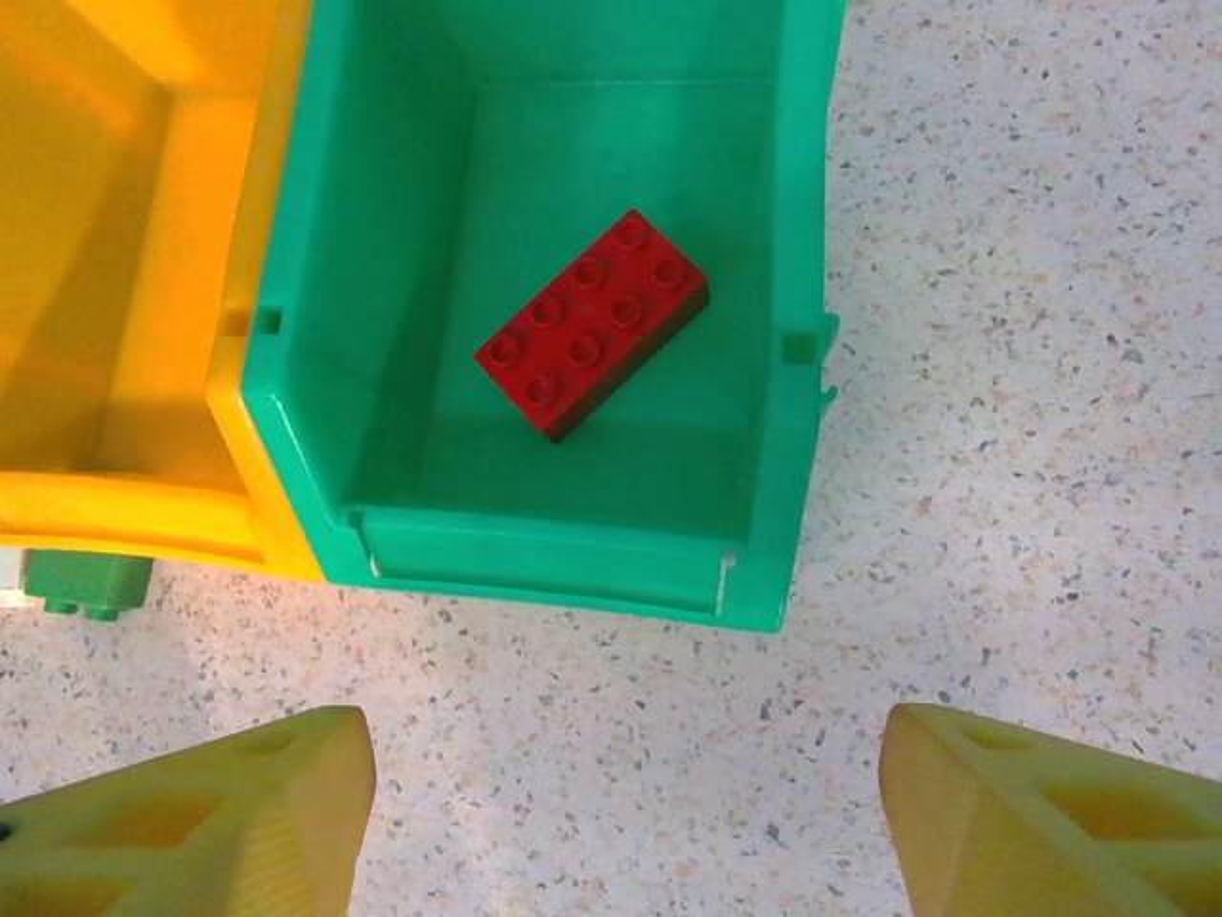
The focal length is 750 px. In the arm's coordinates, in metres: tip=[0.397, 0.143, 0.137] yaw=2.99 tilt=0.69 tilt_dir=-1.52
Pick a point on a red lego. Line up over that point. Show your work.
Red lego: at (621, 300)
Spot straight below the gripper: (694, 678)
Offset right in the picture ~ -0.016 m
Offset up in the picture ~ 0.104 m
Picture right, in the arm's axes = (cos(yaw), sin(yaw)) = (cos(2.99), sin(2.99)) = (-0.989, 0.151)
Picture up, in the arm's axes = (-sin(yaw), cos(yaw)) = (-0.151, -0.989)
Move = offset right * picture right + offset up * picture up = -0.016 * (-0.989, 0.151) + 0.104 * (-0.151, -0.989) = (0.000, -0.105) m
Target = tip + move = (0.397, 0.143) + (0.000, -0.105) = (0.397, 0.038) m
Distance to move = sqrt(0.000**2 + (-0.105)**2) = 0.105 m
Lined up before the move (within 0.02 m)? 0.105 >= 0.02, so no
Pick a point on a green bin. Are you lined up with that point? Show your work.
Green bin: at (472, 134)
Spot straight below the gripper: (694, 678)
Offset right in the picture ~ -0.067 m
Offset up in the picture ~ 0.175 m
Picture right, in the arm's axes = (cos(yaw), sin(yaw)) = (cos(2.99), sin(2.99)) = (-0.989, 0.151)
Picture up, in the arm's axes = (-sin(yaw), cos(yaw)) = (-0.151, -0.989)
Move = offset right * picture right + offset up * picture up = -0.067 * (-0.989, 0.151) + 0.175 * (-0.151, -0.989) = (0.040, -0.183) m
Target = tip + move = (0.397, 0.143) + (0.040, -0.183) = (0.437, -0.040) m
Distance to move = sqrt(0.040**2 + (-0.183)**2) = 0.187 m
Lined up (within 0.02 m)? 0.187 >= 0.02, so no
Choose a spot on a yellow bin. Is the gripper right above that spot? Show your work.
Yellow bin: at (146, 109)
Spot straight below the gripper: (694, 678)
Offset right in the picture ~ -0.190 m
Offset up in the picture ~ 0.199 m
Picture right, in the arm's axes = (cos(yaw), sin(yaw)) = (cos(2.99), sin(2.99)) = (-0.989, 0.151)
Picture up, in the arm's axes = (-sin(yaw), cos(yaw)) = (-0.151, -0.989)
Move = offset right * picture right + offset up * picture up = -0.190 * (-0.989, 0.151) + 0.199 * (-0.151, -0.989) = (0.158, -0.226) m
Target = tip + move = (0.397, 0.143) + (0.158, -0.226) = (0.555, -0.083) m
Distance to move = sqrt(0.158**2 + (-0.226)**2) = 0.276 m
Lined up (within 0.02 m)? 0.276 >= 0.02, so no
